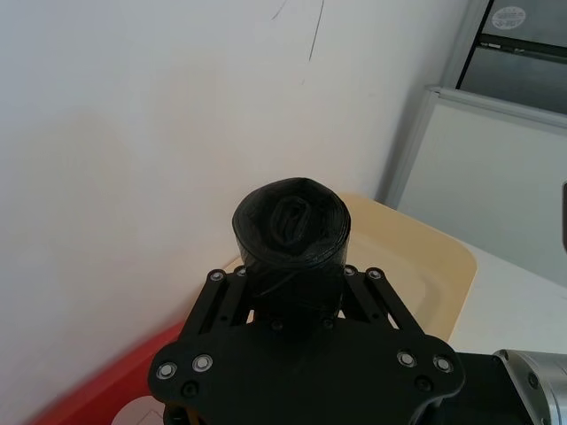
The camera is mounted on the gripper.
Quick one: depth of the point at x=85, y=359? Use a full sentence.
From the lens, the point at x=85, y=359 is about 0.296 m away.
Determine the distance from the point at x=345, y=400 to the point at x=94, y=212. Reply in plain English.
Straight-line distance, the point at x=345, y=400 to the point at x=94, y=212: 0.230 m.
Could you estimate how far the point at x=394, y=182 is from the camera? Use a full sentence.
Relative to the camera, the point at x=394, y=182 sits at a depth of 0.919 m.
